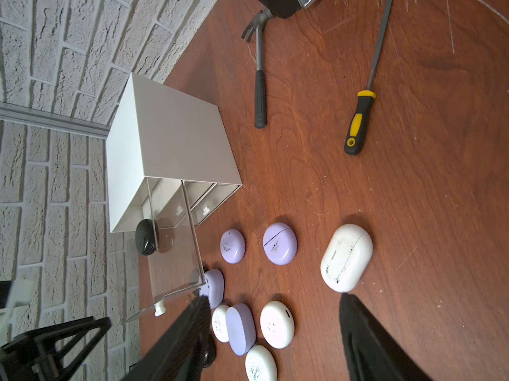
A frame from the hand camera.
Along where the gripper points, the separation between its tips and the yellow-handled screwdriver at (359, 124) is 16cm.
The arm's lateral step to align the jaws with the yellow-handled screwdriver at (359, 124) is 8cm to the right.
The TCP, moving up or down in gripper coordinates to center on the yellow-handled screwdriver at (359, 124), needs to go 4cm up.
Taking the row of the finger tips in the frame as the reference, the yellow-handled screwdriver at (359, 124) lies above it.
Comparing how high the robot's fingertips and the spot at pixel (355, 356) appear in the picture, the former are higher.
